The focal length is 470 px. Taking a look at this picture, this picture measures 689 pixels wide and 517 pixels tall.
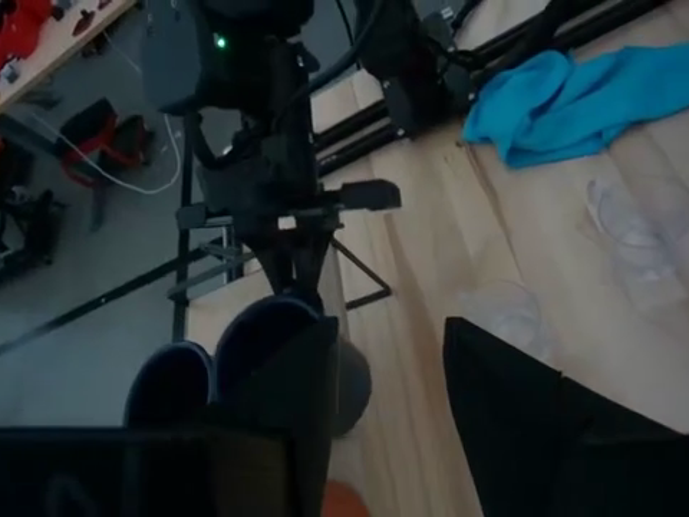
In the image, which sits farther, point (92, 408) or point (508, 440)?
point (92, 408)

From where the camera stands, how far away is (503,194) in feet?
1.885

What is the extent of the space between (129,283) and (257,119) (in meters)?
2.432

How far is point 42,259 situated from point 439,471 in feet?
10.754

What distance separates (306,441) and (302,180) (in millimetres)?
280

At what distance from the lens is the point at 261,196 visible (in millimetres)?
318

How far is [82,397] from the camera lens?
229.7 cm

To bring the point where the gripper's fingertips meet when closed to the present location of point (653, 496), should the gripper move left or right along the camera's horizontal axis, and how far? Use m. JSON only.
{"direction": "right", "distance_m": 0.016}

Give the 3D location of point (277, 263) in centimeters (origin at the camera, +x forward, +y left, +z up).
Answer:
(37.1, 5.3, -0.4)

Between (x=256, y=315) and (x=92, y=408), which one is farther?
(x=92, y=408)

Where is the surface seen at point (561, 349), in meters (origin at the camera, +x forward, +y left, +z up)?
(0.464, -0.221, -0.093)

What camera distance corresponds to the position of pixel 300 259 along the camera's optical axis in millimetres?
366

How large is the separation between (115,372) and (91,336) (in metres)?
0.351

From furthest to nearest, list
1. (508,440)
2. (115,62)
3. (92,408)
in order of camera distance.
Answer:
(115,62), (92,408), (508,440)

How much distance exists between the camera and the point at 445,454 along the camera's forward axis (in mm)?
477

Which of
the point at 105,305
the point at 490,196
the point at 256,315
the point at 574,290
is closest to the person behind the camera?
the point at 256,315

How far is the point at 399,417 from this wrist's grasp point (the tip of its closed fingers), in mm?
443

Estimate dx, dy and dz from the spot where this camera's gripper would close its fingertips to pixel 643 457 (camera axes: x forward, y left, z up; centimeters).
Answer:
(-6.5, -1.6, 0.1)

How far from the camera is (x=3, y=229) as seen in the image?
9.684 ft

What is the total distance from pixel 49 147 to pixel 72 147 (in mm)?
190

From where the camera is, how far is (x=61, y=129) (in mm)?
2868

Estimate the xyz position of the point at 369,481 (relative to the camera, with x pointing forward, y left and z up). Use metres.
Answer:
(0.506, -0.028, -0.245)

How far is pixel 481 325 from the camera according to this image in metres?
0.518

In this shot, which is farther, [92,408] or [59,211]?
[59,211]

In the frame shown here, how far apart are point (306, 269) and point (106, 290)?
2.567 metres

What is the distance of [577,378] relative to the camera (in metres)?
0.447

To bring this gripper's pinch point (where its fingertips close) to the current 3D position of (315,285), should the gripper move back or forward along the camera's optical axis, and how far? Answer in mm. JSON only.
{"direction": "forward", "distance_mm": 260}
